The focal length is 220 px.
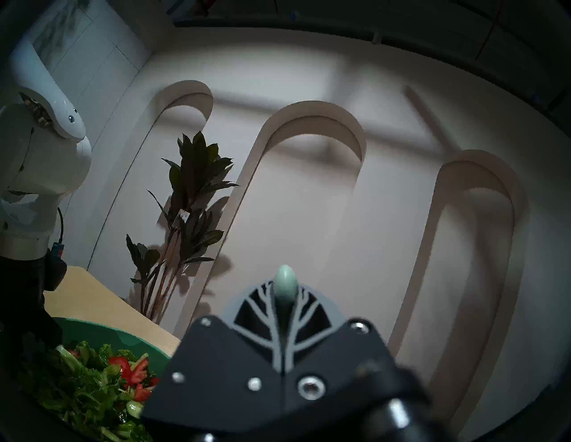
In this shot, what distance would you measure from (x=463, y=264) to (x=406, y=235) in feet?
1.803

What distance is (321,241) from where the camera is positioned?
1.558m

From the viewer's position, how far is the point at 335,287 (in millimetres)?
1306

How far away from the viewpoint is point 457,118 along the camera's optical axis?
1400 millimetres

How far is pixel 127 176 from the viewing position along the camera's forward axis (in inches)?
79.02

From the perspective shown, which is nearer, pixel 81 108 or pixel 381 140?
pixel 381 140

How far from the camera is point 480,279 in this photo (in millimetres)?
1308

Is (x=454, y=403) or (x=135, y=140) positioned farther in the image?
(x=135, y=140)

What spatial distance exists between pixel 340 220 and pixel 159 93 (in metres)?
2.110

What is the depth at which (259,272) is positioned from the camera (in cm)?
159.0

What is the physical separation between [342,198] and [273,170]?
0.594 m

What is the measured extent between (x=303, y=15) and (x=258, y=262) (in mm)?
2317

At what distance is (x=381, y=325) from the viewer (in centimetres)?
120.9

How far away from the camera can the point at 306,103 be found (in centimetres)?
165.6

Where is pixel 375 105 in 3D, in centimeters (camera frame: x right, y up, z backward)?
(69.4, 86.5, -152.3)

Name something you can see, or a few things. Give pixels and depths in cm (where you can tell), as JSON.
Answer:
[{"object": "bowl", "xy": [123, 336], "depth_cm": 27.3}, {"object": "utensil", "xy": [286, 282]}]

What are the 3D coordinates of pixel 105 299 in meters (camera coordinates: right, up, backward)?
(-0.432, -0.191, -0.464)

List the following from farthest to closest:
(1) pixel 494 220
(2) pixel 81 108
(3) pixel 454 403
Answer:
1. (2) pixel 81 108
2. (1) pixel 494 220
3. (3) pixel 454 403
